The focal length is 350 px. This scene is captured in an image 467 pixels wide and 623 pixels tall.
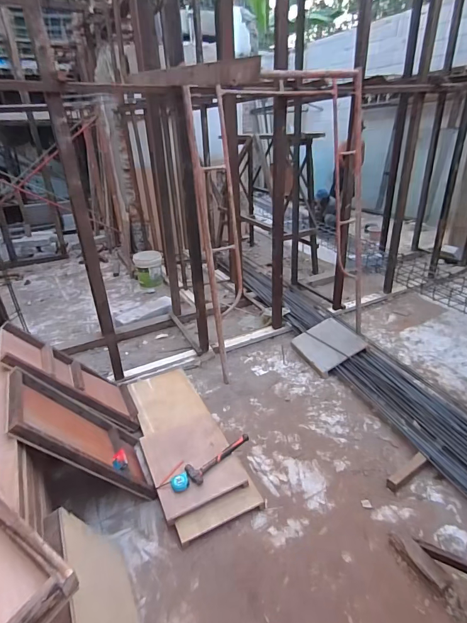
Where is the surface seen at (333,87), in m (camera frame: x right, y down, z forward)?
(0.627, -1.411, 2.217)

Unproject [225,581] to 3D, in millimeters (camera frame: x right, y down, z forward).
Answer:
(-34, 1082, 1415)

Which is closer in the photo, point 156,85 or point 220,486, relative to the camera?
point 220,486

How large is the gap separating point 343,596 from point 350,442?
2.482ft

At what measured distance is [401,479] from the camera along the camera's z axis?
5.707ft

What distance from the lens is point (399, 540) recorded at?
1483 millimetres

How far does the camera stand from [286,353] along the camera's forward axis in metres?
2.73

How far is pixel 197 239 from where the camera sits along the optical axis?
2.19 meters

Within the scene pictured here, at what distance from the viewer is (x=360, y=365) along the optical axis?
7.962 ft

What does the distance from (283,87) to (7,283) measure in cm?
212.4

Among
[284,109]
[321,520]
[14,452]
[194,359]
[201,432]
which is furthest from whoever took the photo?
[194,359]

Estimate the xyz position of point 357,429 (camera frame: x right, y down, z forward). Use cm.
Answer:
(72.1, 68.8, 205.6)

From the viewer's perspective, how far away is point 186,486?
163.9cm

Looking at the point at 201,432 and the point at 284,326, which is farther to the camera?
the point at 284,326

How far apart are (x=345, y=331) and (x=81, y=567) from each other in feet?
6.96

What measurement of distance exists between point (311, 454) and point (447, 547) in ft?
2.21

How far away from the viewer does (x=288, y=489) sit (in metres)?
1.74

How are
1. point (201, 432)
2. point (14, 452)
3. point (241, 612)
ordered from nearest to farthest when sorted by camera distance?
point (14, 452) → point (241, 612) → point (201, 432)

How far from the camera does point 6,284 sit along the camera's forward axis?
2.32 metres

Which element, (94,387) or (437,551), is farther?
(94,387)

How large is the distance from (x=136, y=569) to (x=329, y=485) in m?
0.94

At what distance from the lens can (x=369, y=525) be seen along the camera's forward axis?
61.27 inches

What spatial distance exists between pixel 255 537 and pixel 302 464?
45.1cm
